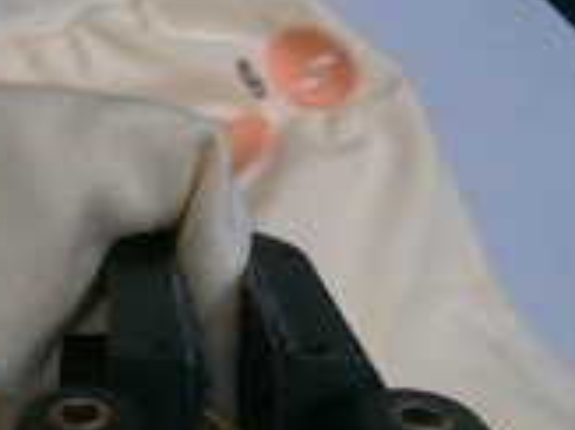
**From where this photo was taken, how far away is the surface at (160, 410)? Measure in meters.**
approximately 0.077 meters

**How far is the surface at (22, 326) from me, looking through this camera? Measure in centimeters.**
approximately 10.3 centimeters

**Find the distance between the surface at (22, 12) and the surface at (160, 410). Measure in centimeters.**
approximately 16.9 centimeters

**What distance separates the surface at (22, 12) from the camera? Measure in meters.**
approximately 0.213 meters

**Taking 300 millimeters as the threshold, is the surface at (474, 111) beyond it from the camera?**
yes

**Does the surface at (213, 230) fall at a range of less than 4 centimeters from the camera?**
no

